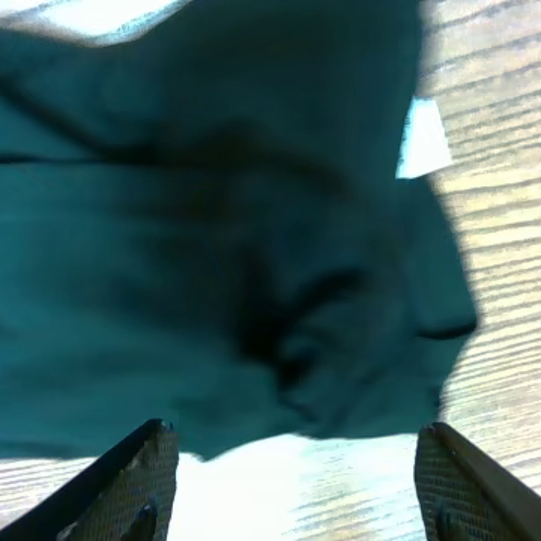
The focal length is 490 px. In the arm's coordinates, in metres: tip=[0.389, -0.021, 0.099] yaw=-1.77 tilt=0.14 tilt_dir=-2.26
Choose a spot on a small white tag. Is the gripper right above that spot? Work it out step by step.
Small white tag: at (424, 157)
Where the gripper would land: (262, 237)
Error right in the picture ≈ 0.060 m
Error up in the picture ≈ 0.026 m
Picture right, in the arm's axes = (cos(yaw), sin(yaw)) = (cos(-1.77), sin(-1.77)) = (-0.198, -0.980)
Picture up, in the arm's axes = (-sin(yaw), cos(yaw)) = (0.980, -0.198)
Move = error right * picture right + error up * picture up = 0.060 * (-0.198, -0.980) + 0.026 * (0.980, -0.198) = (0.014, -0.064) m
Target = tip + move = (0.389, -0.021) + (0.014, -0.064) = (0.403, -0.085) m
Length of the move = sqrt(0.014^2 + (-0.064)^2) = 0.066 m
Lined up (within 0.02 m)? 0.066 >= 0.02, so no
